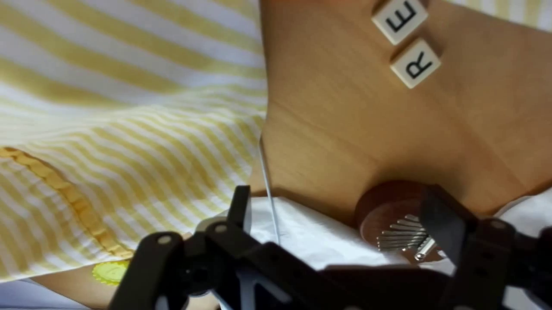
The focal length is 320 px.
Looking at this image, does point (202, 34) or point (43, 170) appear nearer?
point (202, 34)

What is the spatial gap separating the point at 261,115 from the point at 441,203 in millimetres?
93

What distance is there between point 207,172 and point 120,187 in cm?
4.4

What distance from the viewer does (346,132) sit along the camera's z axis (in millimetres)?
185

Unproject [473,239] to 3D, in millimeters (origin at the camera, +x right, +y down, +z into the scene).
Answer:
(62, 26, 101)

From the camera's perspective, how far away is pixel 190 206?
172mm

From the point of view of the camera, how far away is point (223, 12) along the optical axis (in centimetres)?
7.8

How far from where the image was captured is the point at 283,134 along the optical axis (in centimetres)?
18.5

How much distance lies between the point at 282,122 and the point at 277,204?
0.206ft

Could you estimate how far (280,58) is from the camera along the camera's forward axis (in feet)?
0.52

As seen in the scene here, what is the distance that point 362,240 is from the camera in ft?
0.75

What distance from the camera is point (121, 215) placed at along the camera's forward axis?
0.539 feet

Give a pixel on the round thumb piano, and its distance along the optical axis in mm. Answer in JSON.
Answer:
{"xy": [390, 217], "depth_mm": 200}

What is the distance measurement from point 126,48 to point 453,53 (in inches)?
6.00

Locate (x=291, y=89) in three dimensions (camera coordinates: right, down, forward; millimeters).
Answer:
(7, -36, 168)

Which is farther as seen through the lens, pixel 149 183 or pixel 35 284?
pixel 35 284

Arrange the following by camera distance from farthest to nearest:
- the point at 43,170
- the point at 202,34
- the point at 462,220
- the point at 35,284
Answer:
the point at 35,284 > the point at 43,170 > the point at 462,220 > the point at 202,34

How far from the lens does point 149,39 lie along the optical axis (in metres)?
0.07
